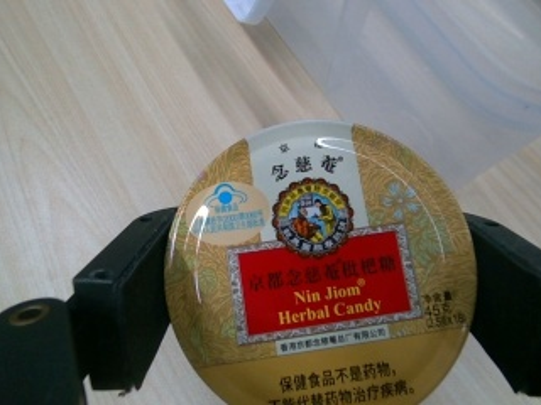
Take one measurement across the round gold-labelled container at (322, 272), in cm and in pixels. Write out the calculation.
Real span ≈ 6.6 cm
Edge pixels: (166, 263), (474, 263)
Apparent span = 474 - 166 = 308 px
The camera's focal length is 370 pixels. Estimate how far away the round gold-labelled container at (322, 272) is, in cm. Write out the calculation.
Distance from the camera = focal length × real span / apparent span = 370 × 6.6 / 308 = 7.9 cm
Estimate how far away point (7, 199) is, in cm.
20.4
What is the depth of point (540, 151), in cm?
22.5
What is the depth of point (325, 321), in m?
0.076
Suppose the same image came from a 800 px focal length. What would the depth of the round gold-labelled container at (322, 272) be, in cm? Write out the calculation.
Distance from the camera = focal length × real span / apparent span = 800 × 6.6 / 308 = 17.1 cm
